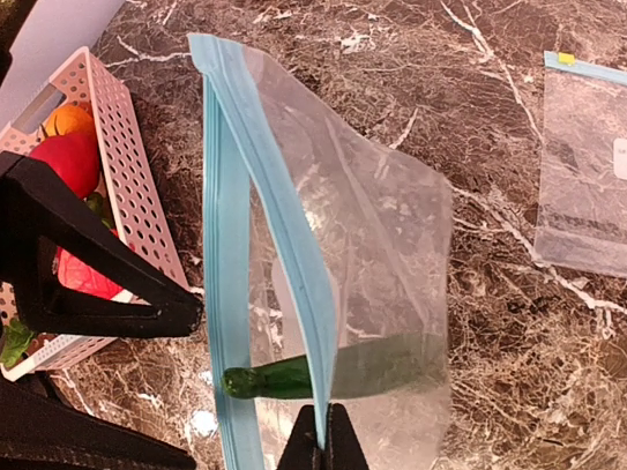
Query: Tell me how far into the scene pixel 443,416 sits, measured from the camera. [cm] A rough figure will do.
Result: 25 cm
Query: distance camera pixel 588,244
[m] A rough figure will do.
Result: 0.24 m
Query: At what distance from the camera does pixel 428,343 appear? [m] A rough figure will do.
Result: 0.26 m
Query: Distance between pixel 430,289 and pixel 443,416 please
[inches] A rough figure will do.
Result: 4 in
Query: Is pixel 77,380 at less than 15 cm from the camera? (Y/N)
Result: N
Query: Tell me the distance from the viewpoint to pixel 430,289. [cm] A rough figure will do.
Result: 27 cm
